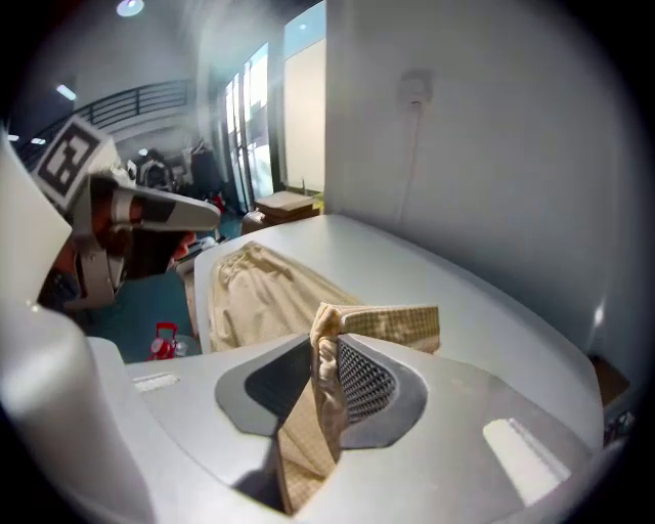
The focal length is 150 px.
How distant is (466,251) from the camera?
0.409 meters

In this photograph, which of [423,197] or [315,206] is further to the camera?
[315,206]

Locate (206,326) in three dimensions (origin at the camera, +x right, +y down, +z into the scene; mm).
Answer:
(-211, 119, 217)

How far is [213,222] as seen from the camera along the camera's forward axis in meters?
0.140

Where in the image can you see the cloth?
[385, 325]

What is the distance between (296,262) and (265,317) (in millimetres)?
164

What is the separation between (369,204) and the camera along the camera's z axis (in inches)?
23.63

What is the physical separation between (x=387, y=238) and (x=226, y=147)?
116.72 inches

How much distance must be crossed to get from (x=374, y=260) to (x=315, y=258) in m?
0.153

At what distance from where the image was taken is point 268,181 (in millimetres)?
1541

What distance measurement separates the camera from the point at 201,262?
361mm

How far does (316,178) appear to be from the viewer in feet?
3.647

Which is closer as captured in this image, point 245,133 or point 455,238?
point 455,238

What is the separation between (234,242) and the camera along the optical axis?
45.8 cm

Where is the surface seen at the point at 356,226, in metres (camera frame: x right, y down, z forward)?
(0.115, -0.125, 0.581)

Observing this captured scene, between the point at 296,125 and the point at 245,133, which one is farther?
the point at 245,133

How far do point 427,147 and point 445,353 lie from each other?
545 millimetres

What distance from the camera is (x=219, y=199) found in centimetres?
251.3
